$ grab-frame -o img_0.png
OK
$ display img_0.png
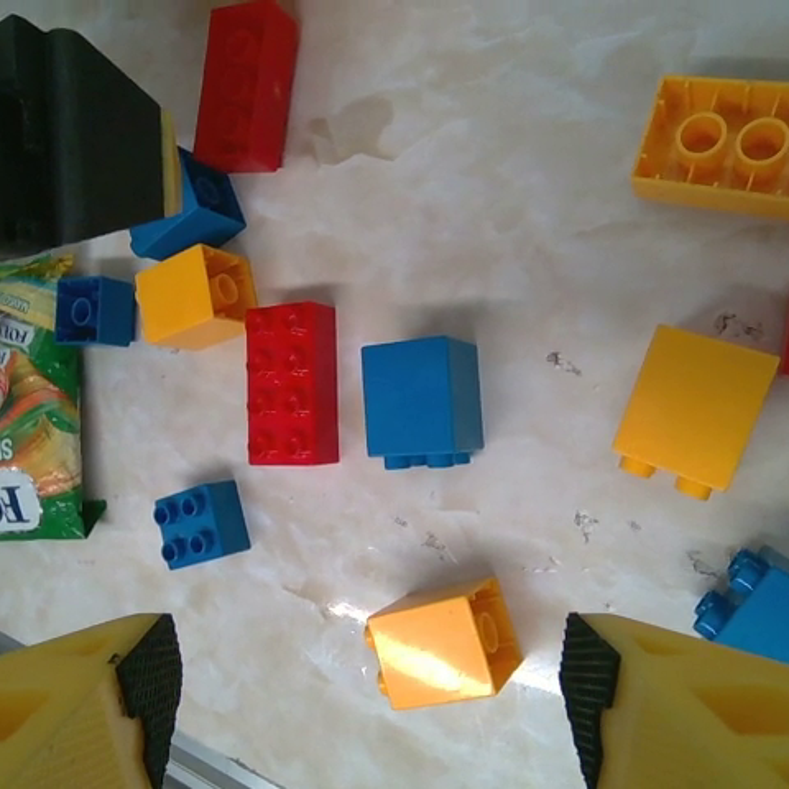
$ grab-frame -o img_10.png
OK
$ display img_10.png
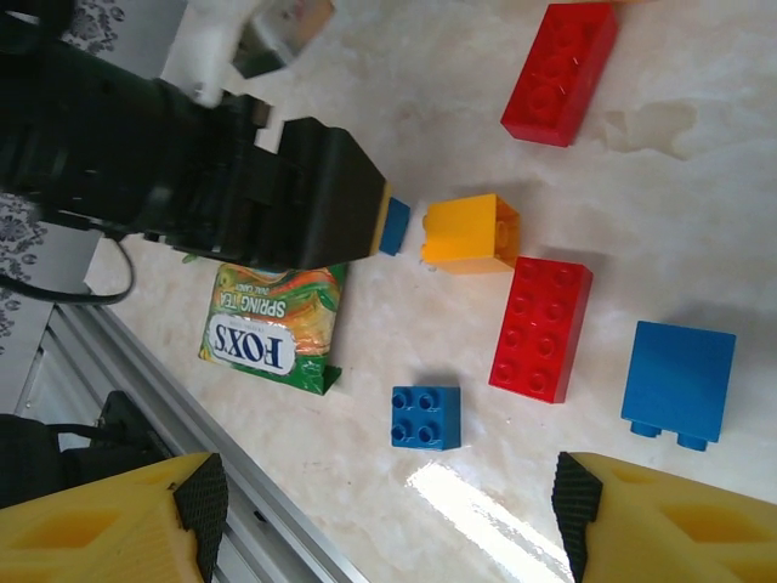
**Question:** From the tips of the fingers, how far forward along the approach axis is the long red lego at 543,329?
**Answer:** 4.7 inches

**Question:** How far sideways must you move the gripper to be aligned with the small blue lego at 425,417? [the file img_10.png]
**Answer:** right by 0.7 inches

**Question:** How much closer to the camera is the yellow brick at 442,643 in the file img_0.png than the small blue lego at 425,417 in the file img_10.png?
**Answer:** 1.4 inches

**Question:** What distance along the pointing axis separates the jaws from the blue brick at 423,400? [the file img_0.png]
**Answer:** 4.8 inches

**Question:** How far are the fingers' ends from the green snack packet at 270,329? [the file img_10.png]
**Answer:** 9.2 inches

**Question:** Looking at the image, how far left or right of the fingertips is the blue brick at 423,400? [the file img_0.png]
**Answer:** right by 0.7 inches

